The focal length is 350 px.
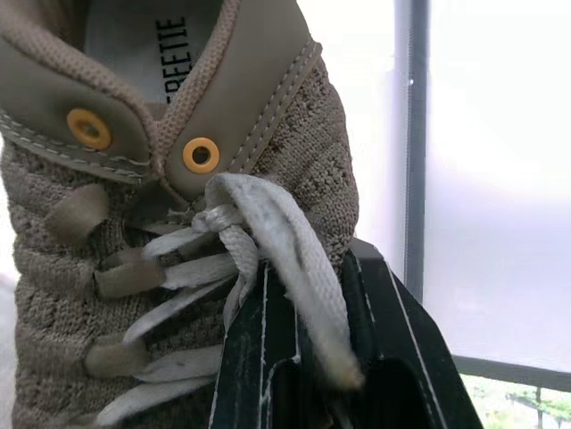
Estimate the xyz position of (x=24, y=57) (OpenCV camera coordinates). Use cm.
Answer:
(-4.8, -2.9, 6.4)

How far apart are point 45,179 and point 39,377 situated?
0.164 feet

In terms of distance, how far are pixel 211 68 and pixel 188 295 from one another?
53 mm

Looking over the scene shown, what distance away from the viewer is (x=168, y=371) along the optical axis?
0.281 ft

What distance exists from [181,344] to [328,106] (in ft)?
0.232

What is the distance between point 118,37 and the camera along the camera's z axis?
0.099 meters

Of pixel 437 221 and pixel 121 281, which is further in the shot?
pixel 437 221

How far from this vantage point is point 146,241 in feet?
0.286

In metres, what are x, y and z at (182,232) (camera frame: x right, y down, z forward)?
(-0.025, 0.004, 0.083)

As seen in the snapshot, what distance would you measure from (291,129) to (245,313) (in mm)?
46

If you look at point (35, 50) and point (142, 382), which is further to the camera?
point (142, 382)

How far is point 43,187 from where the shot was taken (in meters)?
0.077

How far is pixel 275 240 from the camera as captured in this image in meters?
0.068

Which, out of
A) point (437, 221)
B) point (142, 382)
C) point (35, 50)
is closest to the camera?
point (35, 50)

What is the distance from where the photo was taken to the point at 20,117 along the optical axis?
0.071 m

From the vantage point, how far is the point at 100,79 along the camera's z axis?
0.213ft

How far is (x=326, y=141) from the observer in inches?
3.47

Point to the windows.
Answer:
(500,179)
